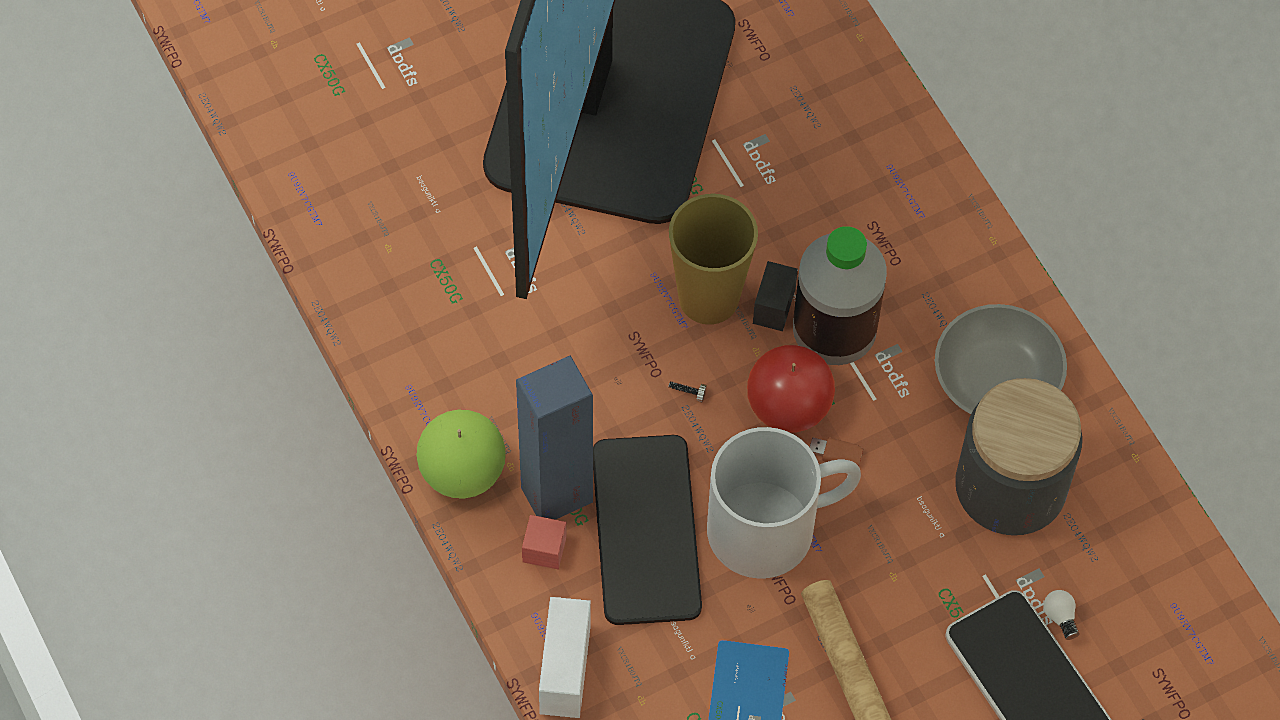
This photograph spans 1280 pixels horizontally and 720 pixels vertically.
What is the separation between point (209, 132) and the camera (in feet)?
8.611

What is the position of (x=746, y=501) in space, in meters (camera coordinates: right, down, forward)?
(0.082, 0.109, 2.476)

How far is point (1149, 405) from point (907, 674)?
879mm

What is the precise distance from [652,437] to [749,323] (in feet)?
0.427

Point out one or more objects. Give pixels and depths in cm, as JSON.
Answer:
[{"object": "cup", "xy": [711, 255], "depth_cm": 254.6}, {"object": "box", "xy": [565, 657], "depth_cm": 236.8}]

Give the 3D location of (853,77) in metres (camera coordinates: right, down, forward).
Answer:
(0.176, -0.233, 2.656)

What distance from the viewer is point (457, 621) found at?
310.4 centimetres

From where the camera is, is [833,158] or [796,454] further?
[833,158]

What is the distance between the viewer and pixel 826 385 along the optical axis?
246.9 cm

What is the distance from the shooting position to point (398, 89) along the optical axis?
2645 mm

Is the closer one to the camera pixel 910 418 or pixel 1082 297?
pixel 910 418

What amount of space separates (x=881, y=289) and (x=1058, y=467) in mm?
200

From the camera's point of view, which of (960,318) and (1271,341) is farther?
(1271,341)

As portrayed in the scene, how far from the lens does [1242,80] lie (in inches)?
133.58

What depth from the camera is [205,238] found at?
3.291 m

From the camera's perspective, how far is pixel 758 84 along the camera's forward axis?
8.698ft

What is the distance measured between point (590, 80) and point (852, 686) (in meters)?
0.504

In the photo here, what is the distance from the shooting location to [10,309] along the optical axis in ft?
10.666
